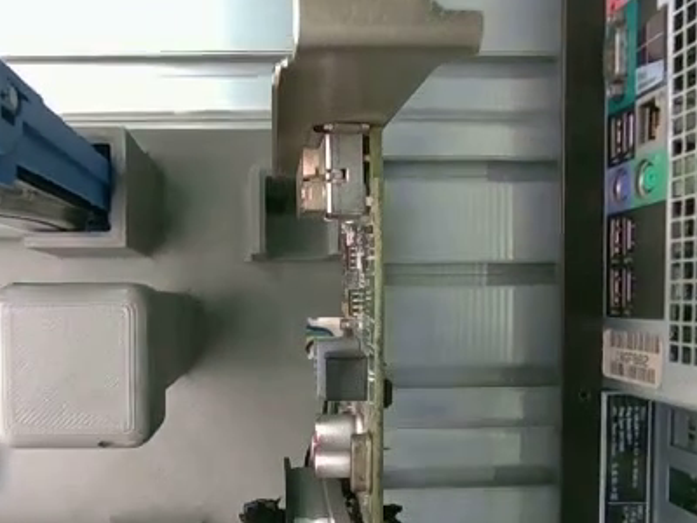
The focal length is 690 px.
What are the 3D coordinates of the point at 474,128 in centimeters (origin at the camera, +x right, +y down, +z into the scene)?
(4.7, -5.0, 27.1)

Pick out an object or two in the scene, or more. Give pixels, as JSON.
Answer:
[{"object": "small flat green gpu card", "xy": [372, 335]}]

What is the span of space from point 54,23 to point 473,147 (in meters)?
0.165

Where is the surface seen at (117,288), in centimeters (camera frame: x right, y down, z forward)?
(-4.0, 0.5, 11.5)

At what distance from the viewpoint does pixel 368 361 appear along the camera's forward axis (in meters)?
0.122

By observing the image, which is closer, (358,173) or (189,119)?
(358,173)

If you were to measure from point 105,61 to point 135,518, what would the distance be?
173 mm

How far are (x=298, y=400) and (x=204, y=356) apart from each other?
39 millimetres

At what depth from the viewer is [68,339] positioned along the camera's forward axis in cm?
11.2

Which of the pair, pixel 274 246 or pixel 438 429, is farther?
pixel 438 429

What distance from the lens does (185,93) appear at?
0.261m

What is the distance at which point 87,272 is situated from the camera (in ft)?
0.813

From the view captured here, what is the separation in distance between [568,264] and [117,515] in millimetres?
190

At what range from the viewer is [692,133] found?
21.0cm

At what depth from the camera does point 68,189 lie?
0.581ft

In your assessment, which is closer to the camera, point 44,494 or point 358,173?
point 358,173

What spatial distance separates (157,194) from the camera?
0.250 meters

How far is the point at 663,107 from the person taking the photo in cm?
22.5
